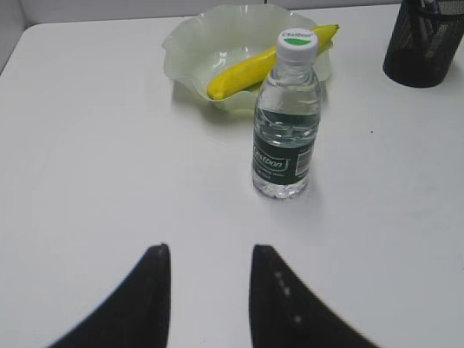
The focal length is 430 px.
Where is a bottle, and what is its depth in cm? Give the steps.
Pixel: (289, 99)
Edges: (255, 111), (319, 115)
Span in pixels = √((319 - 255)² + (115 - 111)²) = 64 px
Physical span ≈ 5.4 cm
Distance from the camera = focal length · physical span / span in pixels = 430 · 5.4 / 64 = 36.3 cm
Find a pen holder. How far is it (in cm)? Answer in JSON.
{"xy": [428, 34], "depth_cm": 50.2}
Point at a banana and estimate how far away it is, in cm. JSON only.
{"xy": [250, 72], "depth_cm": 53.7}
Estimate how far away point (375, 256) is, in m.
0.388
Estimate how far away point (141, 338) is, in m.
0.077
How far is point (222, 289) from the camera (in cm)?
37.4
